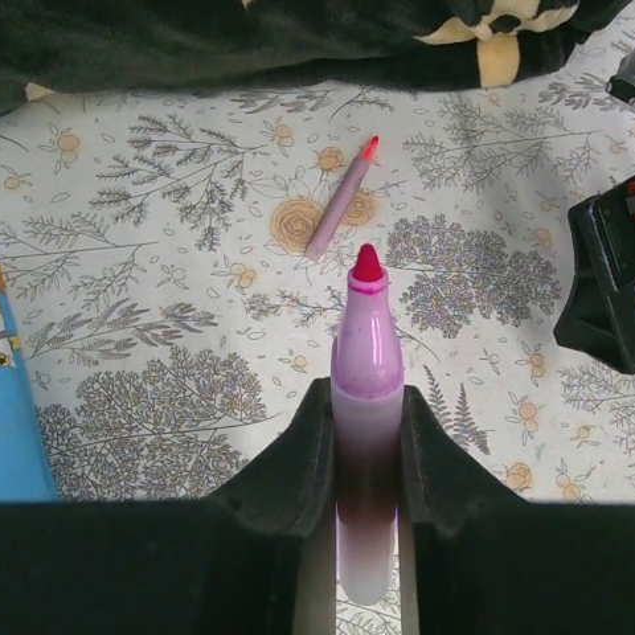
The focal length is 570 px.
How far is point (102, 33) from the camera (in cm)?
29.0
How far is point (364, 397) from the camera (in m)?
0.108
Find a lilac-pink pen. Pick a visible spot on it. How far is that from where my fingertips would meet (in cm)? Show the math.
Where the fingertips would meet: pixel (374, 395), depth ≈ 14.9 cm
Lilac-pink pen: pixel (365, 373), depth ≈ 10.5 cm
Forward = object depth - fingertip depth = 10.5 - 14.9 = -4.4 cm
Right of the fingertips ≈ -0.1 cm
Down from the fingertips ≈ -0.9 cm
Distance = √(forward² + right² + down²) = √((-4.4)² + (-0.1)² + (-0.9)²) = 4.5 cm
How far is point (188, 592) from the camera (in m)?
0.035
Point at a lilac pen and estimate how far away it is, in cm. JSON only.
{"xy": [349, 184], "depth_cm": 38.8}
